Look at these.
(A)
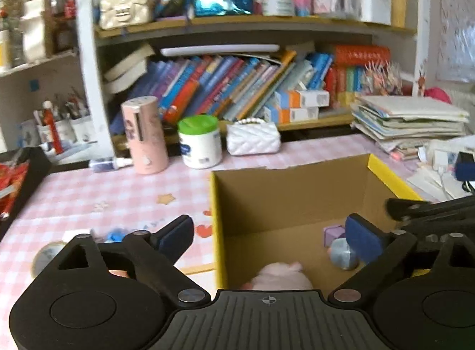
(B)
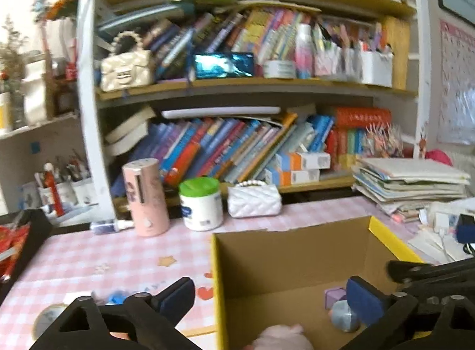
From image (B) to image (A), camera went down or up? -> down
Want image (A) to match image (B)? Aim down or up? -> up
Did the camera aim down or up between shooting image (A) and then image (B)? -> up
